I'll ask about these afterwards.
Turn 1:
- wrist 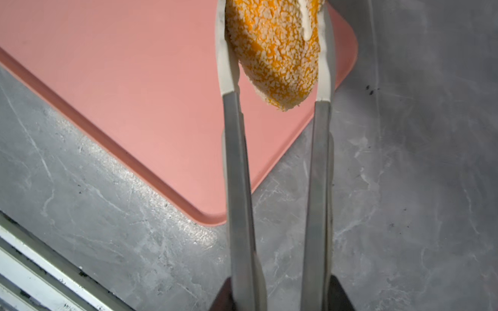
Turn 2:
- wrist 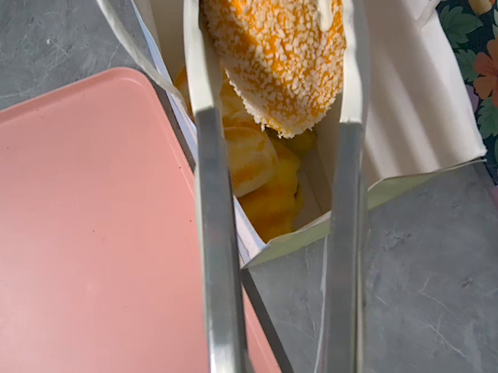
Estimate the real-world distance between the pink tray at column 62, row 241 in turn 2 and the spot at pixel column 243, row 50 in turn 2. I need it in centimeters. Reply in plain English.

Just about 34.6 centimeters.

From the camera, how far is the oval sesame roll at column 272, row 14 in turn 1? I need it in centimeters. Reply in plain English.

Its depth is about 11.5 centimeters.

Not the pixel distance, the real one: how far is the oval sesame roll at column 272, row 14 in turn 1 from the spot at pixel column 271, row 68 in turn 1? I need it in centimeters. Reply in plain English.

They're about 2.3 centimeters apart.

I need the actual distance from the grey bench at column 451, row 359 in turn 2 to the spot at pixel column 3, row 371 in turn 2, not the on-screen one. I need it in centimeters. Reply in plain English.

Best guess: 44.8 centimeters.

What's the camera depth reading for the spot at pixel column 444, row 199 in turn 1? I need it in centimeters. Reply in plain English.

The depth is 30.6 centimeters.

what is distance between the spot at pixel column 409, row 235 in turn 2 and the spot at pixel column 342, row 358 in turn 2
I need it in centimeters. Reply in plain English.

It's about 39.8 centimeters.

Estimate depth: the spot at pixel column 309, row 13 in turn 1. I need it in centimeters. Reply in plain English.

11.1 centimeters, roughly.

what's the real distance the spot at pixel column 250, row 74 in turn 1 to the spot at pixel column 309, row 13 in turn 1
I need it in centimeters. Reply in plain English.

My estimate is 3.9 centimeters.

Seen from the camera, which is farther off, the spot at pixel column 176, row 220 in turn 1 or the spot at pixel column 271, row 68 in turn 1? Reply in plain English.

That's the spot at pixel column 176, row 220 in turn 1.

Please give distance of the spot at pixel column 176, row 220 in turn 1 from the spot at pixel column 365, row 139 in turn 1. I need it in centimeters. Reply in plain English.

It's about 24.3 centimeters.

